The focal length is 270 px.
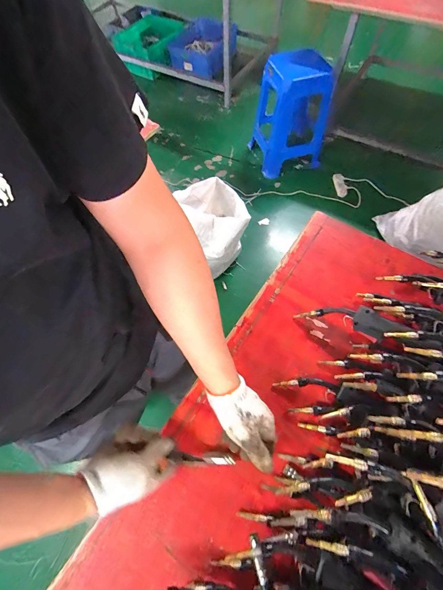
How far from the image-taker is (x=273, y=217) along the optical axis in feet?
5.434

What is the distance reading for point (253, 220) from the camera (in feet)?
5.607

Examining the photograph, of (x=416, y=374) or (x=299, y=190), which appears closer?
(x=416, y=374)

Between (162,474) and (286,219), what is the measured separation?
1.484 meters

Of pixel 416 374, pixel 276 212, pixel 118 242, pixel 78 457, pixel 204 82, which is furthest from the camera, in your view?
pixel 204 82

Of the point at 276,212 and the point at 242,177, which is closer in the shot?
the point at 276,212

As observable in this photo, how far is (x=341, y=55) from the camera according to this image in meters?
1.799

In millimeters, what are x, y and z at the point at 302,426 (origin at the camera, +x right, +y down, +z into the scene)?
(148, 239, 490)

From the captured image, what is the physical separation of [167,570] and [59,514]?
8.57 inches

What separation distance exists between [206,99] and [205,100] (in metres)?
0.019

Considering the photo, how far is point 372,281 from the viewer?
60.0 centimetres

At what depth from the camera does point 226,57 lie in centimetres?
214.0

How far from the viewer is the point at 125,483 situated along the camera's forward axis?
0.375 m

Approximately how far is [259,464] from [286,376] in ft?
0.600

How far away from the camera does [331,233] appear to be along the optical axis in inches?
26.64

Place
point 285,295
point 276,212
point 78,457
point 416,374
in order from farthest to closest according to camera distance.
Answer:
point 276,212 → point 285,295 → point 78,457 → point 416,374

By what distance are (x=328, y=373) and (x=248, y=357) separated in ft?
0.533

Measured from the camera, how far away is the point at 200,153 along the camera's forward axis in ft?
6.091

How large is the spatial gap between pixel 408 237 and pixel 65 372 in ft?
5.013

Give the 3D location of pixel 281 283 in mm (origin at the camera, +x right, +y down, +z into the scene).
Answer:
(139, -26, 628)

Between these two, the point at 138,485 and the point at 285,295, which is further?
the point at 285,295

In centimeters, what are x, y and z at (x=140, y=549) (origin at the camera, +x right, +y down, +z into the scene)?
(-12.9, 40.6, 42.9)

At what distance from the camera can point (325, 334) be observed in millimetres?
577
